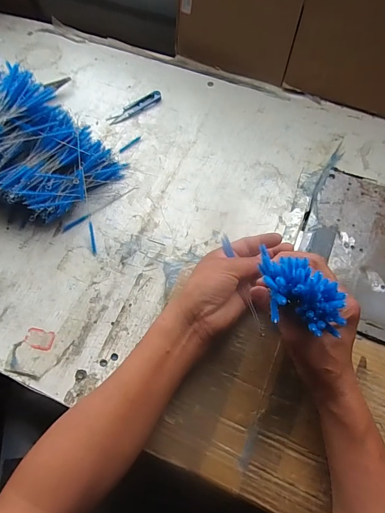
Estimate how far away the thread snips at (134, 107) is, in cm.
56.9
